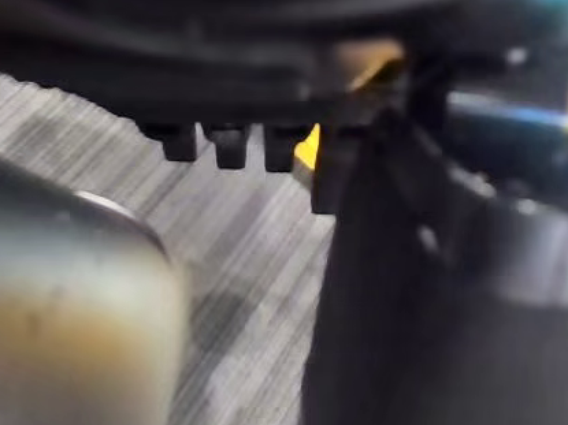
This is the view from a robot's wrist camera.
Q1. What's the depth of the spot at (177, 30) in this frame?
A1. Approximately 51 mm.

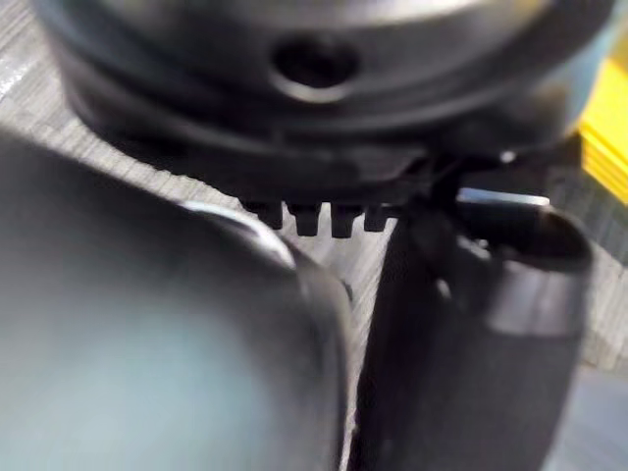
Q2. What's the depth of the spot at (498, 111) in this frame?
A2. Approximately 43 mm.

